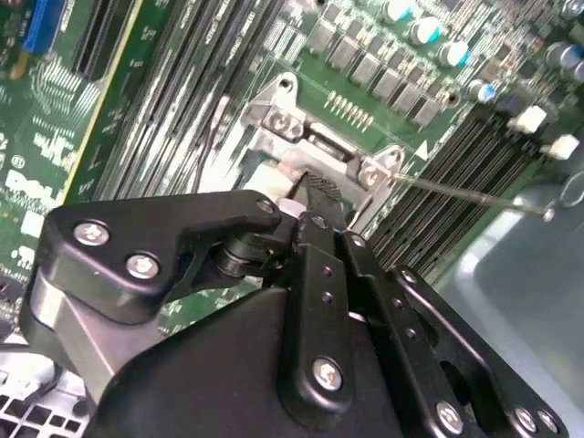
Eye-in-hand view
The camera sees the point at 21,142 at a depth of 15.4 cm.
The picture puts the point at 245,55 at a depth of 14.1 cm.
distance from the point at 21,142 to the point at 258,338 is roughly 14.7 cm
